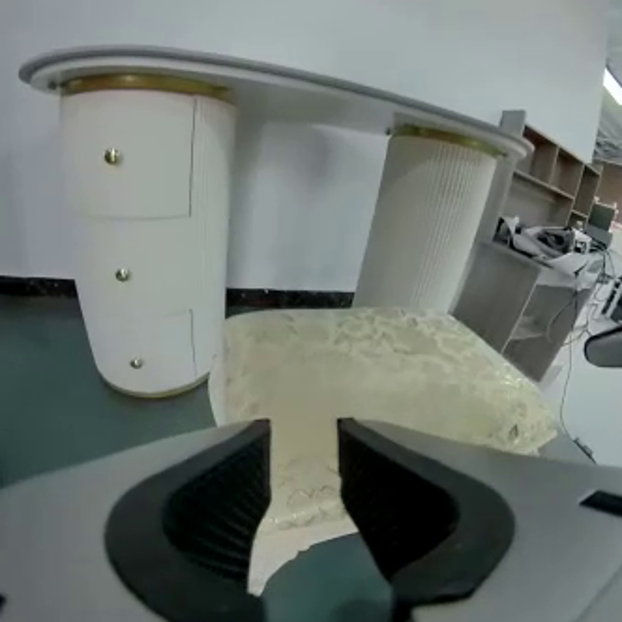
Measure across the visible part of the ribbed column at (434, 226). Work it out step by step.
Actual size ≈ 25.7 cm
Opposite edges: (374, 213), (475, 236)
Size in the image = √((475 − 374)² + (236 − 213)²) = 104 px
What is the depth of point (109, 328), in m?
0.519
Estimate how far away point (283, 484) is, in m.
0.161
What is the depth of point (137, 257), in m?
0.483
